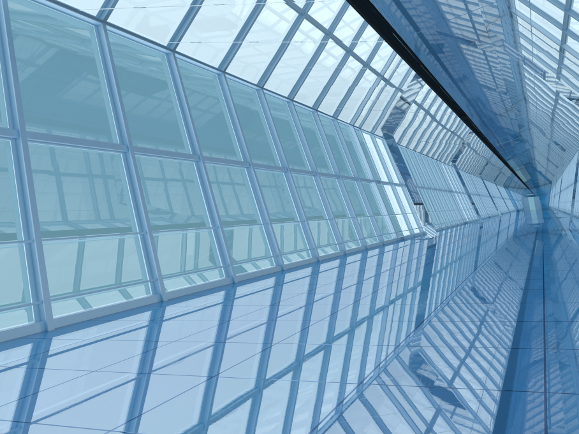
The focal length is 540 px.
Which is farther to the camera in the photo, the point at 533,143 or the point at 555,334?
the point at 533,143

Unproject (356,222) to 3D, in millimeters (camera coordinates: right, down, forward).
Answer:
(2088, 117, 17484)

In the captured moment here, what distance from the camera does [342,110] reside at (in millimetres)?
17205

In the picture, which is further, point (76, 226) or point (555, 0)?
point (76, 226)

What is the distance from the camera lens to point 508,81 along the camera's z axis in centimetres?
1269

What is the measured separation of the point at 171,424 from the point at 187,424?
0.09 m

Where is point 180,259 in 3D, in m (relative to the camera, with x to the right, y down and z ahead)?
(-7.82, 2.79, 41.30)

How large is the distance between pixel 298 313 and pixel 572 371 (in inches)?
125

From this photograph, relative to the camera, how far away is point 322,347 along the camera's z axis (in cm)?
464

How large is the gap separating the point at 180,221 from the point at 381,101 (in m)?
29.2

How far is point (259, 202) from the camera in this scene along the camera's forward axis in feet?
39.8

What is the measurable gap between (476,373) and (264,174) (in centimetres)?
3308

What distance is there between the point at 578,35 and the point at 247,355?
9449 millimetres

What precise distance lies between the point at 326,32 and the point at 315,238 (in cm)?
2595

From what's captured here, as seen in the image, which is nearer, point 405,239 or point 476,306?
point 476,306

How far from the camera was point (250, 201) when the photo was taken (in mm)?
36770

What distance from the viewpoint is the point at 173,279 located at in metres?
41.9

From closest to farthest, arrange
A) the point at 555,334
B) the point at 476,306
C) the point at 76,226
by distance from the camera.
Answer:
the point at 555,334 < the point at 476,306 < the point at 76,226

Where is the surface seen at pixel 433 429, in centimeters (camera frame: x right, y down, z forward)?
(65, 92, 281)

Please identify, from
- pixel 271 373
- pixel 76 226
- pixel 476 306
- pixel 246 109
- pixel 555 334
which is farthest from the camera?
pixel 76 226

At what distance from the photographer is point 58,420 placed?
338 cm

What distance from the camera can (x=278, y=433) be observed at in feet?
9.60

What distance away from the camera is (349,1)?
645cm
